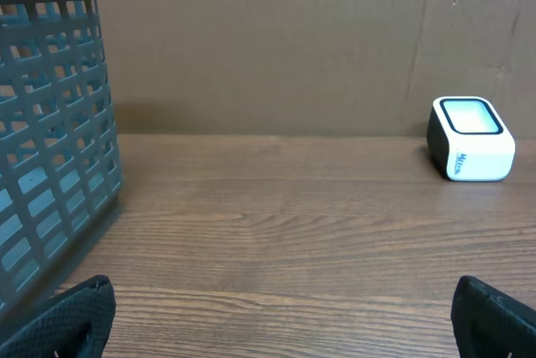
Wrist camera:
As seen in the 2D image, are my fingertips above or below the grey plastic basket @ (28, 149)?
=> below
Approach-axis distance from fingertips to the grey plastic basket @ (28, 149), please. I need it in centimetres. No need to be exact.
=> approx. 17 cm
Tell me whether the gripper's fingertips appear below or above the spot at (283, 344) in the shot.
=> above
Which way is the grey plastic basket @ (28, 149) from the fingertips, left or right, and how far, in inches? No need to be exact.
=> left 8 in
